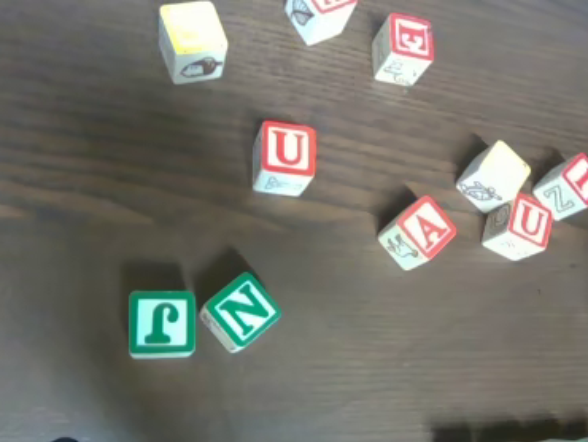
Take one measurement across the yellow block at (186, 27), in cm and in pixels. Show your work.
True size ≈ 2.9 cm
Opposite edges: (167, 30), (219, 24)
Size in pixels = sqrt((219 - 167)^2 + (30 - 24)^2) = 52 px
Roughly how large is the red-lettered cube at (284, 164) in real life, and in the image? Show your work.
True size ≈ 4.0 cm
Opposite edges: (284, 123), (284, 194)
Size in pixels = 194 - 123 = 71 px
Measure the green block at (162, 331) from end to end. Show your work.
True size ≈ 3.1 cm
Opposite edges: (162, 291), (162, 356)
Size in pixels = 356 - 291 = 65 px
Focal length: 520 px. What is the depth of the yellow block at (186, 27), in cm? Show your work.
Depth = focal length * true size / size in pixels = 520 * 2.9 / 52 = 29.0 cm
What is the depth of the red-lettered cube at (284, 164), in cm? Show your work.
Depth = focal length * true size / size in pixels = 520 * 4.0 / 71 = 29.3 cm
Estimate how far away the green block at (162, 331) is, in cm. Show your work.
Depth = focal length * true size / size in pixels = 520 * 3.1 / 65 = 24.8 cm
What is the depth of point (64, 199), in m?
0.273
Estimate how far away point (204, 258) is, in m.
0.291
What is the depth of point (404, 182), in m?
0.343
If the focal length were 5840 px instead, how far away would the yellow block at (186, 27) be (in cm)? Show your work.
Depth = focal length * true size / size in pixels = 5840 * 2.9 / 52 = 325.7 cm
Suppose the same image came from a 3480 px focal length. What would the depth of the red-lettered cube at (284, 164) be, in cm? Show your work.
Depth = focal length * true size / size in pixels = 3480 * 4.0 / 71 = 196.1 cm
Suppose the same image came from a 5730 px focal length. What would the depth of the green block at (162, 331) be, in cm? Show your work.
Depth = focal length * true size / size in pixels = 5730 * 3.1 / 65 = 273.3 cm
